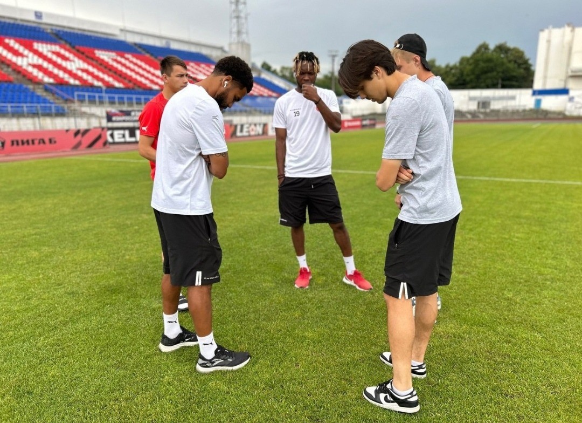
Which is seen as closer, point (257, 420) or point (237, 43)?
point (257, 420)

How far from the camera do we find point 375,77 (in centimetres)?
198

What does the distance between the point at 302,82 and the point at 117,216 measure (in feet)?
14.5

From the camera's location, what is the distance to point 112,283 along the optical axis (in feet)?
13.2

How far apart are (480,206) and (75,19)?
40.1 m

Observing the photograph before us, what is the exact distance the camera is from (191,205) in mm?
2434

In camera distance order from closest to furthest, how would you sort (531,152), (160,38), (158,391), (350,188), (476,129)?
(158,391)
(350,188)
(531,152)
(476,129)
(160,38)

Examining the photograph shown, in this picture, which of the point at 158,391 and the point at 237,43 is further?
the point at 237,43

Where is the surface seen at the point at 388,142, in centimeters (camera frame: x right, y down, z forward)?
(48, -34, 194)

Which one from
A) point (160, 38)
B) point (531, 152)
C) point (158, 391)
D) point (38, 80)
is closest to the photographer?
point (158, 391)

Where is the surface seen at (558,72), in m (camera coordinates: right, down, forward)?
(38.79, -20.20, 57.47)

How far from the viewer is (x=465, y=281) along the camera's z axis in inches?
155

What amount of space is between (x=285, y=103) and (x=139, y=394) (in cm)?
273

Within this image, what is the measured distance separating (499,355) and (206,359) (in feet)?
6.55

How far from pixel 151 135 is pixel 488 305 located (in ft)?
10.8

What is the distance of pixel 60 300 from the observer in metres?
3.62

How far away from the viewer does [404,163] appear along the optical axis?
6.77 feet

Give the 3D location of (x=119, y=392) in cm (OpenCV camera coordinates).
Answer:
(-105, 110, 242)

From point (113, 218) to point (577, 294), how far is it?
6.25 metres

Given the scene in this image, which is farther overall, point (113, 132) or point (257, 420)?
point (113, 132)

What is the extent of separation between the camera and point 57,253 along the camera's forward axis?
4.84m

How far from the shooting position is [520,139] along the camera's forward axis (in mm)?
20828

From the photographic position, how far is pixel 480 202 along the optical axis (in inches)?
287
